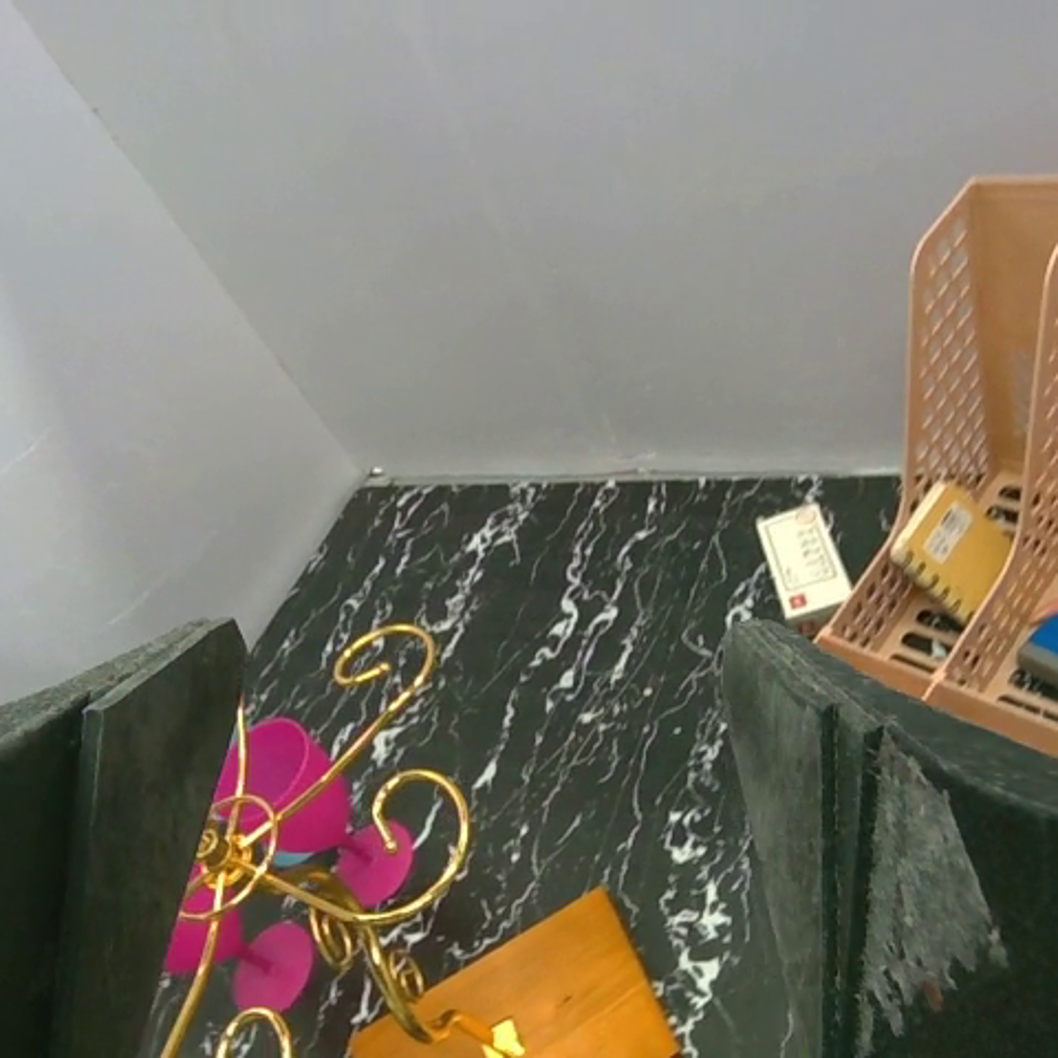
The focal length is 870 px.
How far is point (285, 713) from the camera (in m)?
0.905
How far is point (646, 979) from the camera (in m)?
0.555
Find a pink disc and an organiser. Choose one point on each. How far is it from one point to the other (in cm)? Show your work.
Pink disc: at (278, 959), depth: about 69.8 cm
Organiser: at (984, 258), depth: about 58.3 cm
Gap across the image: about 73.7 cm
Depth gap = 69.8 - 58.3 = 11.5 cm
Total distance = sqrt(gap across the image^2 + depth gap^2) = sqrt(73.7^2 + 11.5^2) = 74.6 cm
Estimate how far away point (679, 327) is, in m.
0.798
